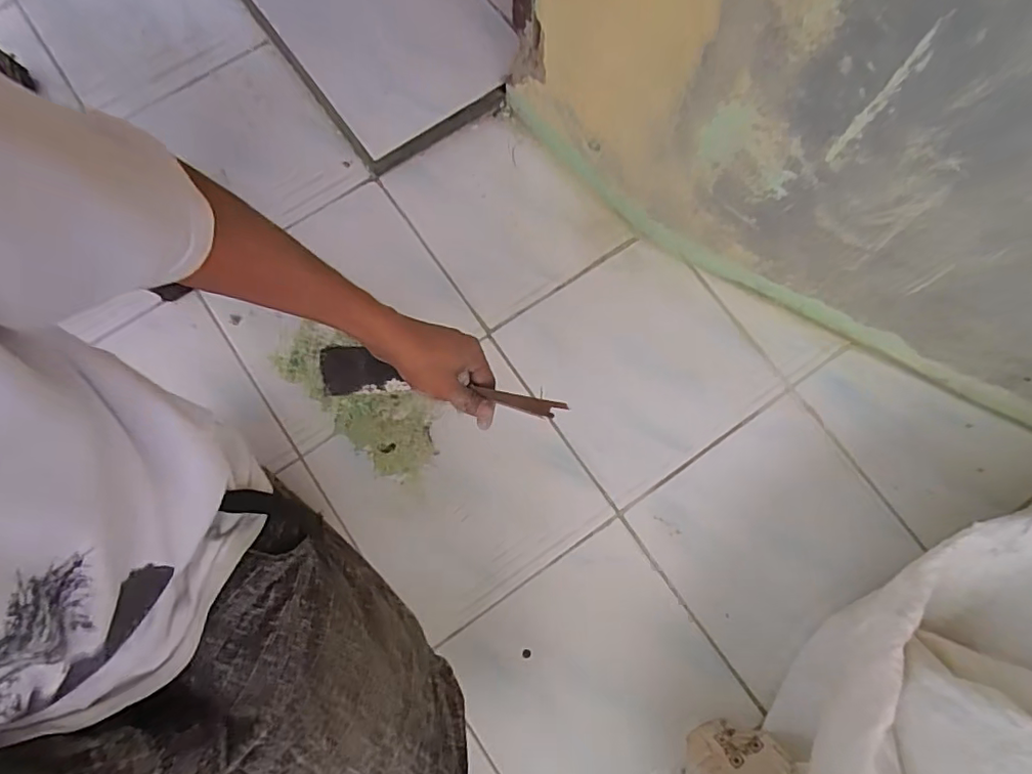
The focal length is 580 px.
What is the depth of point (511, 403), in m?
0.55
